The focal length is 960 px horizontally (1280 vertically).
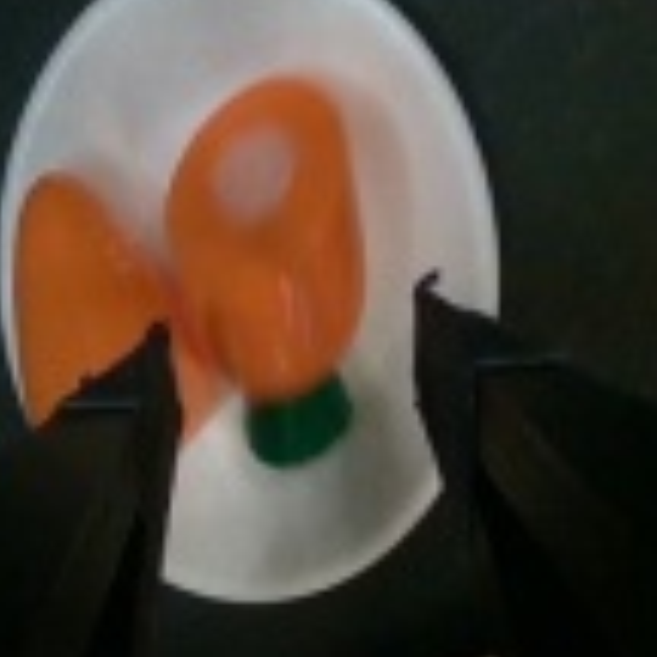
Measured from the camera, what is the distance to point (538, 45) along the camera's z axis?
0.214m

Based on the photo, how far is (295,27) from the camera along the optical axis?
0.205m

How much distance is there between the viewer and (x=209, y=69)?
0.682 ft

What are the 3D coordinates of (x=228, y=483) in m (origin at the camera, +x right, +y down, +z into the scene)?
(-0.023, 0.026, 0.222)

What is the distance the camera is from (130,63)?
208 mm

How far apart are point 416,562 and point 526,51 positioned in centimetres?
9.3

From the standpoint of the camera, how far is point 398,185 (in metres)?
0.212

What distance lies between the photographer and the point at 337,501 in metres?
0.220

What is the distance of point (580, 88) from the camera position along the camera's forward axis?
21.5cm

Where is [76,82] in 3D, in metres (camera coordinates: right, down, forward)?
(-0.057, -0.041, 0.208)

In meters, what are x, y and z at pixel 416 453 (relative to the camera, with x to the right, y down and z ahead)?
(0.019, 0.021, 0.218)

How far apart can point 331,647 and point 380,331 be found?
0.062m

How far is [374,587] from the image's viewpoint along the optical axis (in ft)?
0.766

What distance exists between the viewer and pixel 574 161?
0.218m
